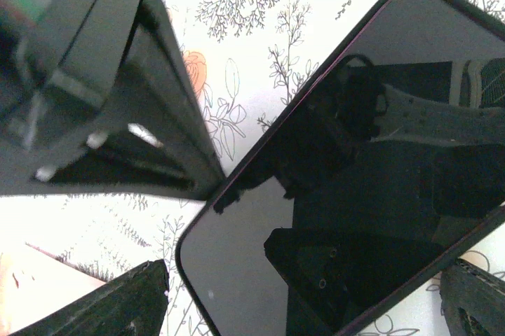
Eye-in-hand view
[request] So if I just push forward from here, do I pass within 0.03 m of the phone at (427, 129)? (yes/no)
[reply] no
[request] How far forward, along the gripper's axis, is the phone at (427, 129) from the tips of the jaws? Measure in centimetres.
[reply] 2.0
